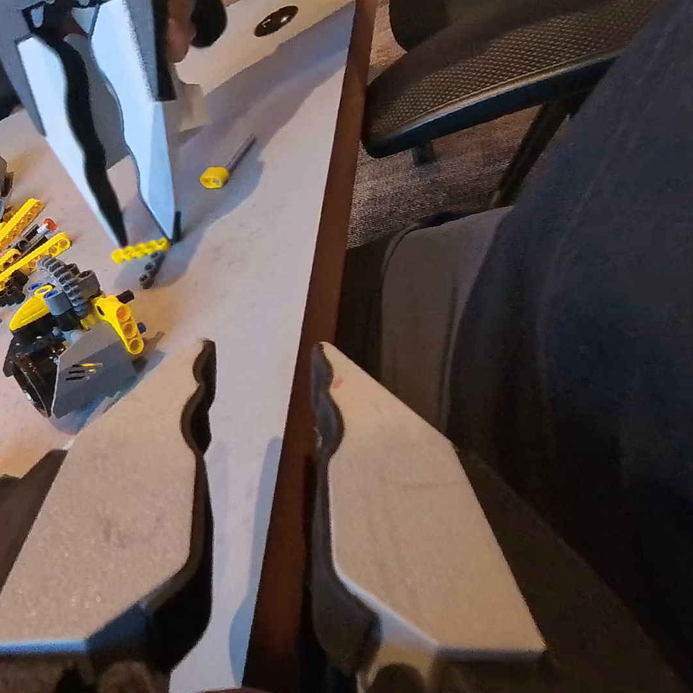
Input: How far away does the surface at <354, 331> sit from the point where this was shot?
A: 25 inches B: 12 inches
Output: B
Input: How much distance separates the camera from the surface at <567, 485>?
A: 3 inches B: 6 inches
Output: B
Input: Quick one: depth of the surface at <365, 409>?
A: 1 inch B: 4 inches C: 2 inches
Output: B
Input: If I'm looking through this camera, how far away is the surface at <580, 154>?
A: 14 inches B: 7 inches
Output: B
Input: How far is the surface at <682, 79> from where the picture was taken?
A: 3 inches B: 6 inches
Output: B
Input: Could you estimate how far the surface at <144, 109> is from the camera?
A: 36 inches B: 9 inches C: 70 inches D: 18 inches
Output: B
